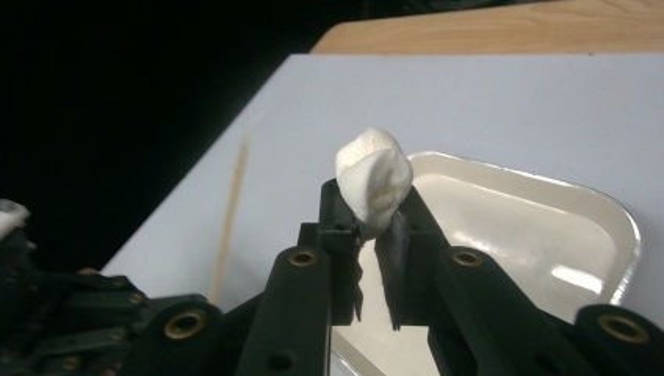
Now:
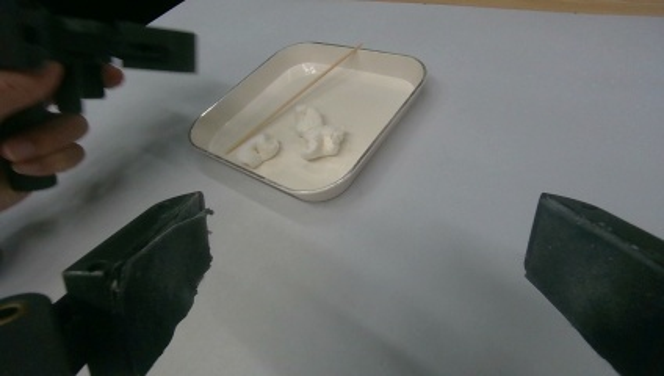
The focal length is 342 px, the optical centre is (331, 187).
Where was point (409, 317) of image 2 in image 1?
out of view
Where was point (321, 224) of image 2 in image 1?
out of view
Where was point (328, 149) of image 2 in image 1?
hidden
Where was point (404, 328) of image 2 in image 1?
out of view
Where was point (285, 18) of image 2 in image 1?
[390, 91]
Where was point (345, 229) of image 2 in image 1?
out of view
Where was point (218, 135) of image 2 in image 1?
hidden
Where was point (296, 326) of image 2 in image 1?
out of view
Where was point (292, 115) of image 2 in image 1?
hidden
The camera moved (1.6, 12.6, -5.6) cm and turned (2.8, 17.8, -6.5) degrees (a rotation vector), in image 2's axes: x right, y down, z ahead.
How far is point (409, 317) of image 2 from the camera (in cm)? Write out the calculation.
Match in image 1: out of view, so can't triangulate
Depth ≈ 15.9 cm
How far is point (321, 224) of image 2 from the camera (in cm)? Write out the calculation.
Match in image 1: out of view, so can't triangulate
Depth ≈ 20.5 cm
